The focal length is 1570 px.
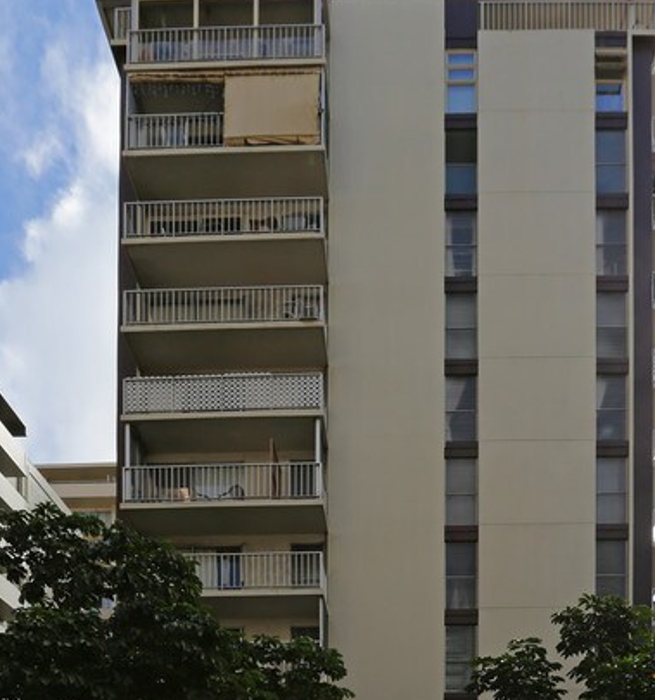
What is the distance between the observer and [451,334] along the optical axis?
37.3 meters

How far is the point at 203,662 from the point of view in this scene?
23.0 metres

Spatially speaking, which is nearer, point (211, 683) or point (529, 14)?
point (211, 683)

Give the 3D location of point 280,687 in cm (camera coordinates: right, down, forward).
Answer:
(-76, 546, 2535)

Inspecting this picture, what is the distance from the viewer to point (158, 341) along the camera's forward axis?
1486 inches

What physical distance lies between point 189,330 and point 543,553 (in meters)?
9.77

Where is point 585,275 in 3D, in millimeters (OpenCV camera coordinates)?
(6078, -1756, 36773)

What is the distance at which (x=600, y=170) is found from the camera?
3766 cm

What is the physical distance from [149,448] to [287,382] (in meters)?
4.16

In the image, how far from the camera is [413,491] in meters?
36.5

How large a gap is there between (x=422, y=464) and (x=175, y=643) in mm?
14456

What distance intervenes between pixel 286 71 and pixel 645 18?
9.24m

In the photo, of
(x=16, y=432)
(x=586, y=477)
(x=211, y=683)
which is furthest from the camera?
(x=16, y=432)

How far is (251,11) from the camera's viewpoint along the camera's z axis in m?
39.3

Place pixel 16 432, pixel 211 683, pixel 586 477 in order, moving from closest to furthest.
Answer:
1. pixel 211 683
2. pixel 586 477
3. pixel 16 432

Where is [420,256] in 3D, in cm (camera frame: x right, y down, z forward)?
(224, -224, 3753)

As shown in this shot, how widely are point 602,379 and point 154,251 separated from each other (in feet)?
36.3

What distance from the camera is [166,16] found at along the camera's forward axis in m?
39.6

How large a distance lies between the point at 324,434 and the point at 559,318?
6180mm

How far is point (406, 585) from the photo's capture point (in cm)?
3608

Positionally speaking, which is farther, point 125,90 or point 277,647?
point 125,90

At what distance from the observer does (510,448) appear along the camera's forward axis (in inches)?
1427

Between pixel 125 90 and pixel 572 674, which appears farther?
pixel 125 90
